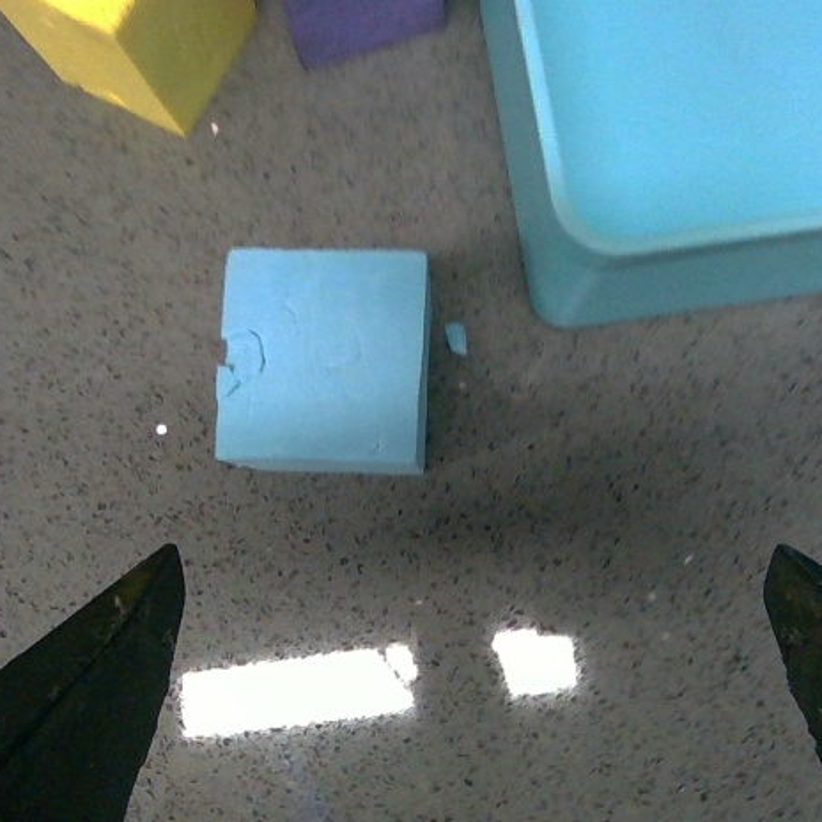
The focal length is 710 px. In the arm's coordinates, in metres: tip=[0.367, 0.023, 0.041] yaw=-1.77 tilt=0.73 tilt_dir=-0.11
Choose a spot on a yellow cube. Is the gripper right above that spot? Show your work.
Yellow cube: at (147, 41)
Going straight down, the gripper lands at: (456, 556)
Offset right in the image ≈ -0.099 m
Offset up in the image ≈ 0.164 m
Image right, in the arm's axes = (cos(yaw), sin(yaw)) = (cos(-1.77), sin(-1.77)) = (-0.198, -0.980)
Image up, in the arm's axes = (-sin(yaw), cos(yaw)) = (0.980, -0.198)
Move = offset right × image right + offset up × image up = -0.099 × (-0.198, -0.980) + 0.164 × (0.980, -0.198) = (0.180, 0.065) m
Target = tip + move = (0.367, 0.023) + (0.180, 0.065) = (0.547, 0.088) m
Distance to move = √(0.180² + 0.065²) = 0.191 m
Lined up (within 0.02 m)? 0.191 ≥ 0.02, so no
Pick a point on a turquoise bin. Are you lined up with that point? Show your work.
Turquoise bin: at (727, 139)
Going straight down, the gripper lands at: (456, 556)
Offset right in the image ≈ 0.102 m
Offset up in the image ≈ 0.153 m
Image right, in the arm's axes = (cos(yaw), sin(yaw)) = (cos(-1.77), sin(-1.77)) = (-0.198, -0.980)
Image up, in the arm's axes = (-sin(yaw), cos(yaw)) = (0.980, -0.198)
Move = offset right × image right + offset up × image up = 0.102 × (-0.198, -0.980) + 0.153 × (0.980, -0.198) = (0.130, -0.130) m
Target = tip + move = (0.367, 0.023) + (0.130, -0.130) = (0.497, -0.107) m
Distance to move = √(0.130² + (-0.130)²) = 0.184 m
Lined up (within 0.02 m)? 0.184 ≥ 0.02, so no
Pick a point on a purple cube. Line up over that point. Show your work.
Purple cube: at (344, 15)
Going straight down, the gripper lands at: (456, 556)
Offset right in the image ≈ -0.039 m
Offset up in the image ≈ 0.189 m
Image right, in the arm's axes = (cos(yaw), sin(yaw)) = (cos(-1.77), sin(-1.77)) = (-0.198, -0.980)
Image up, in the arm's axes = (-sin(yaw), cos(yaw)) = (0.980, -0.198)
Move = offset right × image right + offset up × image up = -0.039 × (-0.198, -0.980) + 0.189 × (0.980, -0.198) = (0.193, 0.001) m
Target = tip + move = (0.367, 0.023) + (0.193, 0.001) = (0.560, 0.024) m
Distance to move = √(0.193² + 0.001²) = 0.193 m
Lined up already (within 0.02 m)? 0.193 ≥ 0.02, so no
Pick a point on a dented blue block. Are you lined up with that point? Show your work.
Dented blue block: at (325, 326)
Going straight down, the gripper lands at: (456, 556)
Offset right in the image ≈ -0.037 m
Offset up in the image ≈ 0.064 m
Image right, in the arm's axes = (cos(yaw), sin(yaw)) = (cos(-1.77), sin(-1.77)) = (-0.198, -0.980)
Image up, in the arm's axes = (-sin(yaw), cos(yaw)) = (0.980, -0.198)
Move = offset right × image right + offset up × image up = -0.037 × (-0.198, -0.980) + 0.064 × (0.980, -0.198) = (0.070, 0.024) m
Target = tip + move = (0.367, 0.023) + (0.070, 0.024) = (0.437, 0.047) m
Distance to move = √(0.070² + 0.024²) = 0.074 m
Lined up (within 0.02 m)? 0.074 ≥ 0.02, so no
